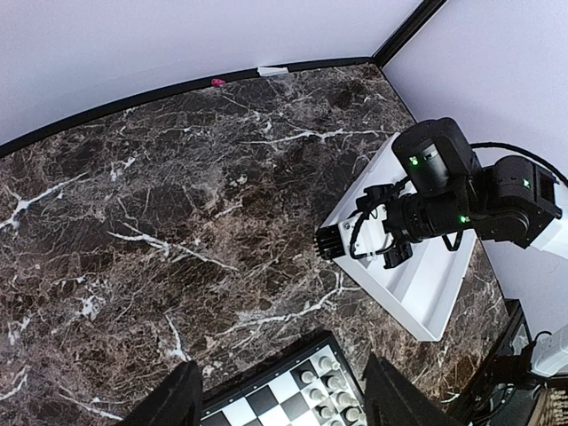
Q1. Based on this photo, what's the distance between point (159, 189) and point (353, 177)?
(a) 615 mm
(b) 308 mm
A1. (b) 308 mm

Q2. Based on this photo, what's the distance between point (108, 37) and point (37, 193)?
(a) 127 mm
(b) 218 mm
A2. (b) 218 mm

Q3. Based on this photo, what's the distance between point (417, 285) and point (506, 359)?
(a) 304 mm
(b) 185 mm
(c) 112 mm
A3. (a) 304 mm

Q4. What's the camera depth reading for point (108, 37)?
(a) 295 mm
(b) 478 mm
(c) 182 mm
A4. (a) 295 mm

Q5. 200 mm: is point (423, 197) farther than that from the camera?
(a) No
(b) Yes
A5. (b) Yes

Q6. I'm trying to tell which is farther from the camera, point (353, 177) or point (37, 193).
(a) point (353, 177)
(b) point (37, 193)
A6. (a) point (353, 177)

Q7. Quick one: depth of point (417, 285)?
(a) 231 mm
(b) 57 mm
(c) 467 mm
(d) 114 mm
A7. (c) 467 mm

Q8. For this image, determine the depth of point (506, 359).
(a) 458 mm
(b) 2217 mm
(c) 1008 mm
(d) 208 mm
A8. (a) 458 mm

